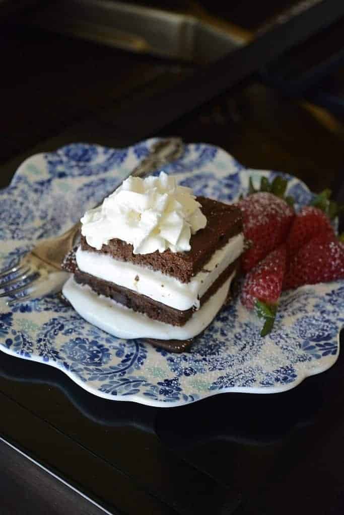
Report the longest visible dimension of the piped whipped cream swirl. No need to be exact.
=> about 51 mm
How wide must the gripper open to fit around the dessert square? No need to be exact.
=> about 70 mm
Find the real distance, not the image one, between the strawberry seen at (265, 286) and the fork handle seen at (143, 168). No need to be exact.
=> about 117 mm
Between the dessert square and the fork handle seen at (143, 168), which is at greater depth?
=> the fork handle
